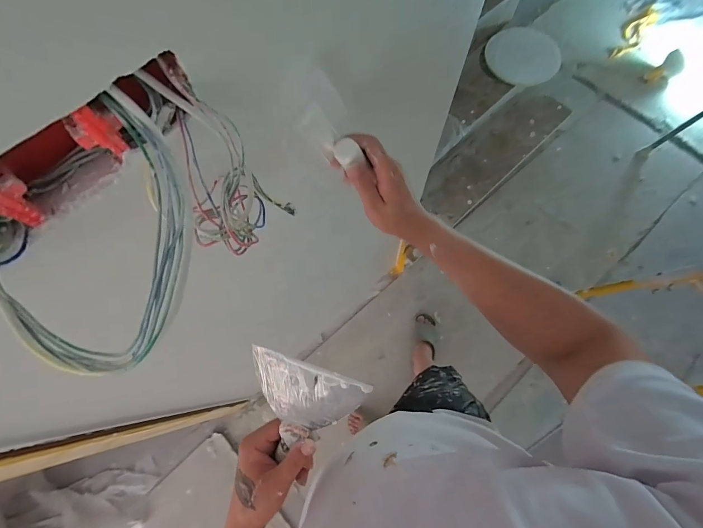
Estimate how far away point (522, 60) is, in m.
1.38
